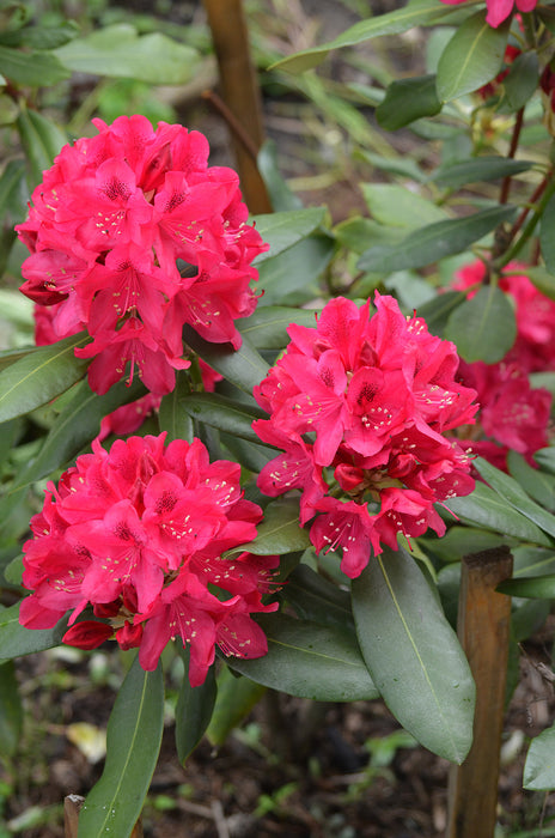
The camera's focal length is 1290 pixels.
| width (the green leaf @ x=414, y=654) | 4.7 cm |
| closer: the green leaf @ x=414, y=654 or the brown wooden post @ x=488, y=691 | the green leaf |
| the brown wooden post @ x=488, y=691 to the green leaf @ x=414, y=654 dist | 12.8 cm |
